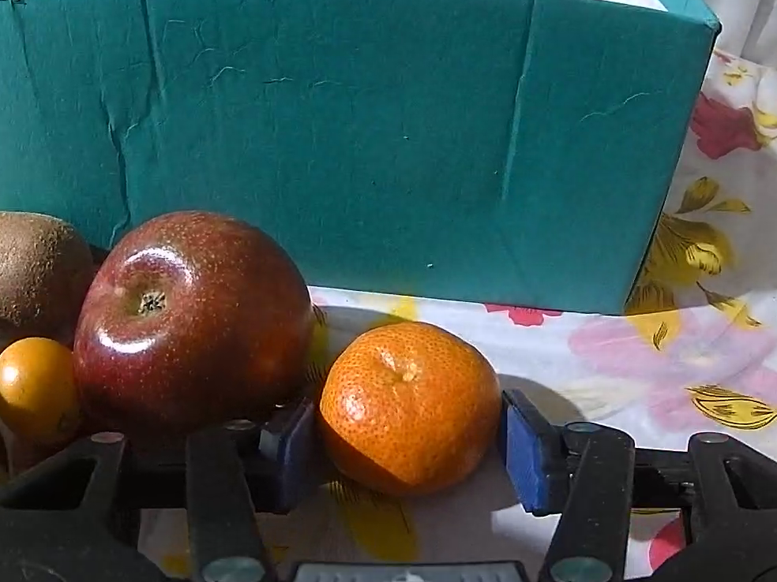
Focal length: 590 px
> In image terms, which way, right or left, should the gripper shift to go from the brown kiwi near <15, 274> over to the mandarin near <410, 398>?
right
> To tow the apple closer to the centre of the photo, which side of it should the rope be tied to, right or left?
right
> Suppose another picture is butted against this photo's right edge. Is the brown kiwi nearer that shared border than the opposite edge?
no
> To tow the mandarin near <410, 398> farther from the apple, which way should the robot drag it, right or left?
right
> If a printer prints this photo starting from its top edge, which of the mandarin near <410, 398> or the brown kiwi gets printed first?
the brown kiwi
